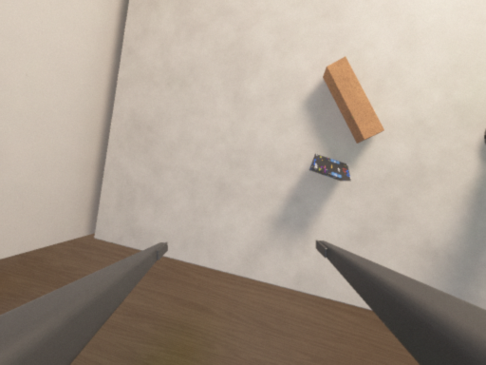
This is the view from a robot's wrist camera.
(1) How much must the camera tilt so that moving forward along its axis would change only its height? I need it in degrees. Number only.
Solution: 11
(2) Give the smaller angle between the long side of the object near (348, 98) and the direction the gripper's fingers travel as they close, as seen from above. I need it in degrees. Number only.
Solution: 65
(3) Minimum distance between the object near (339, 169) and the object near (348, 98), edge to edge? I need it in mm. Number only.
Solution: 39
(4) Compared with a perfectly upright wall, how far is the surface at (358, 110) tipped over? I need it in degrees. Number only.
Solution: 90
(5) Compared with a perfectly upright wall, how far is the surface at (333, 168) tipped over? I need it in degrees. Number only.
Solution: 26
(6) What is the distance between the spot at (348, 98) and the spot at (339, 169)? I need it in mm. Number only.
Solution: 116
